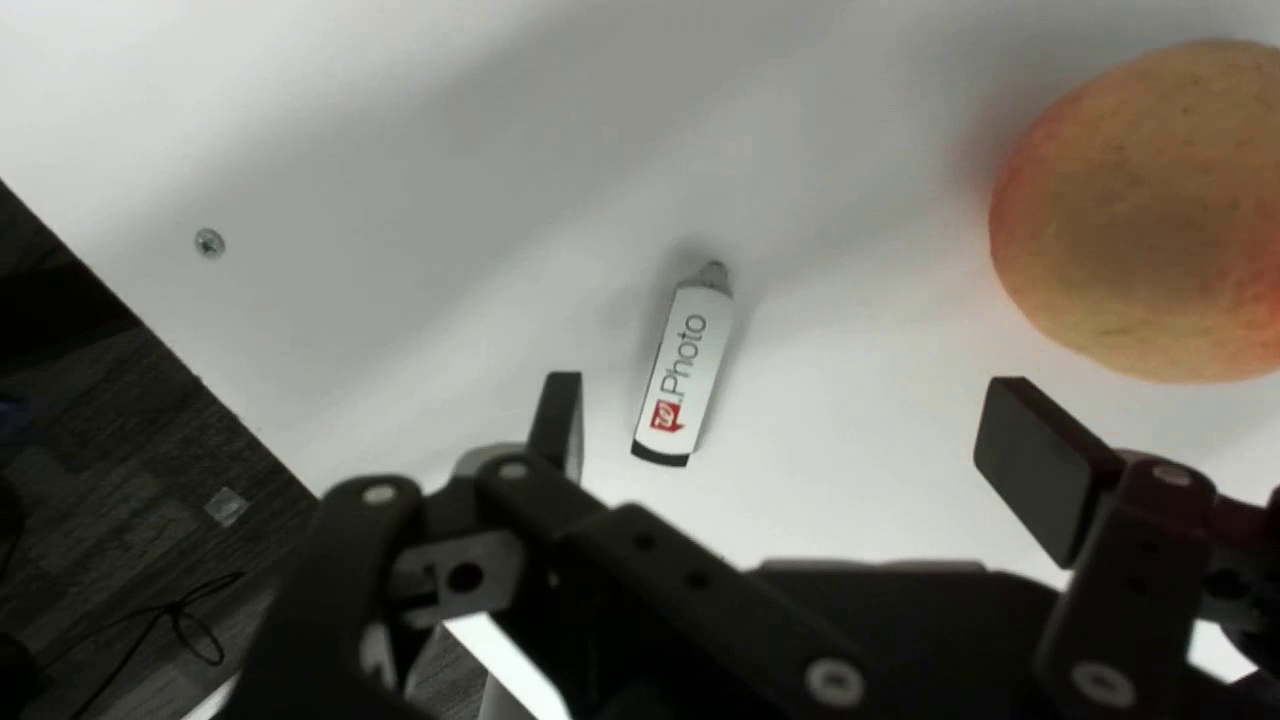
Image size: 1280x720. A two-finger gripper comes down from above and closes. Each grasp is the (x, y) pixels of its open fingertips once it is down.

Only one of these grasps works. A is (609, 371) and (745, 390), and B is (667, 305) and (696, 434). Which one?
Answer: A

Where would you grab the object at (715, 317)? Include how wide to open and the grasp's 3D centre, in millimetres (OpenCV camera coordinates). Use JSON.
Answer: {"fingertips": [[614, 354], [749, 388]], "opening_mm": 40, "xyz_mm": [11, 2, 211]}

